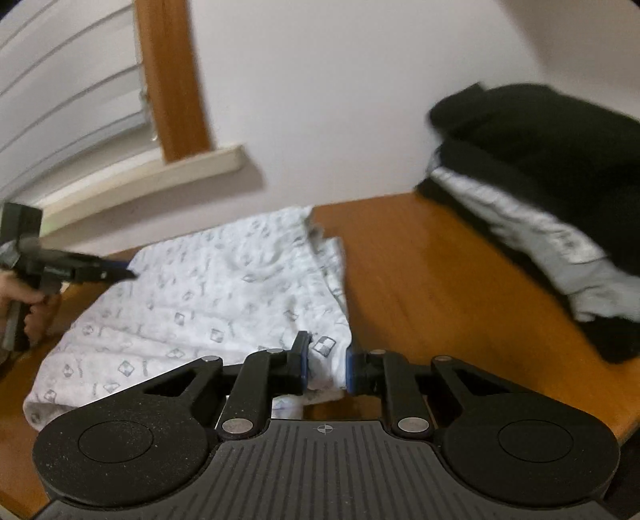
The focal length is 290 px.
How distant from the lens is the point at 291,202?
1.452ft

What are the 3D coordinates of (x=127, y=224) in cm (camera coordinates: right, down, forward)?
(-31.5, -7.4, 40.8)

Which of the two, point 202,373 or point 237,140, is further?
point 237,140

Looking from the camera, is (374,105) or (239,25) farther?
(374,105)

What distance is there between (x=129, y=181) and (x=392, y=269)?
0.359m

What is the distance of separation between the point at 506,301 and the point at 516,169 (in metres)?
0.164

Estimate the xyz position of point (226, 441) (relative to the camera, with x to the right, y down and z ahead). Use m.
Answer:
(-0.020, 0.037, 0.054)

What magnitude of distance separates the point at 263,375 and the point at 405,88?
1.452 feet

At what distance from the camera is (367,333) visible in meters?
0.204

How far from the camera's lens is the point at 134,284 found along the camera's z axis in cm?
26.7

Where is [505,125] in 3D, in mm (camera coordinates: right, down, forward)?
(200, -159, 254)

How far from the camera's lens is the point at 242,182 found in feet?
1.357

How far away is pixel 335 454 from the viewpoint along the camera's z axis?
0.166 ft

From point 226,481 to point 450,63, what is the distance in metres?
0.527

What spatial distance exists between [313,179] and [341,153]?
0.058m

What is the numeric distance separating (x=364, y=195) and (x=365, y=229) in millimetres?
145

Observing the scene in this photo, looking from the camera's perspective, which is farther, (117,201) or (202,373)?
(117,201)

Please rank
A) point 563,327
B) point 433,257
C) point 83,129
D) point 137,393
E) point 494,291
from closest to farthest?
point 137,393 → point 563,327 → point 494,291 → point 433,257 → point 83,129

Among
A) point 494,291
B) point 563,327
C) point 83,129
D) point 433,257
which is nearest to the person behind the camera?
point 563,327

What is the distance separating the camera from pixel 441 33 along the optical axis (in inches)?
12.80

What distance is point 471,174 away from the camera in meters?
0.328

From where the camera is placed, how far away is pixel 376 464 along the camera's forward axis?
0.047 m

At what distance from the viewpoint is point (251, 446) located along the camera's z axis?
52mm
